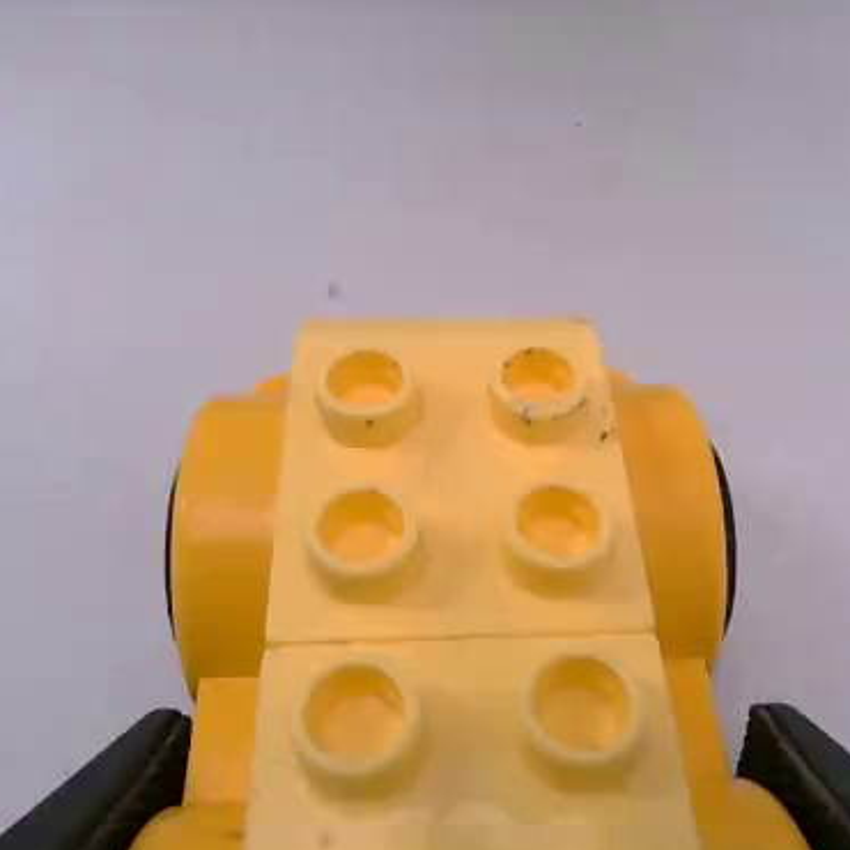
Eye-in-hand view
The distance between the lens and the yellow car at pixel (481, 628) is 0.07 m.
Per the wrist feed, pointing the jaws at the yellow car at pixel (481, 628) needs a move up.
